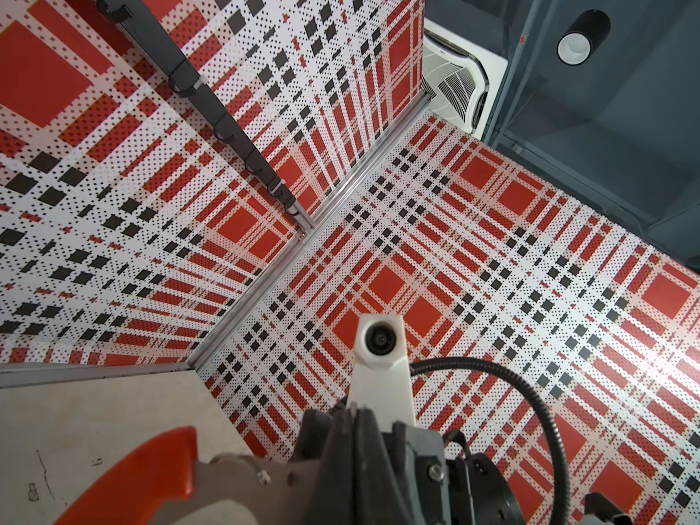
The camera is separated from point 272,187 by 57 centimeters.
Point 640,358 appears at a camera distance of 61 centimeters.
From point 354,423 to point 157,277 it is 61 centimeters.
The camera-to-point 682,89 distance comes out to 196 centimeters.
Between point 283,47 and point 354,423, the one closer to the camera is point 354,423.
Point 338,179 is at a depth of 81 centimeters.
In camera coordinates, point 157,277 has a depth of 57 centimeters.
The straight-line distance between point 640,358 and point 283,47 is 88 centimeters.
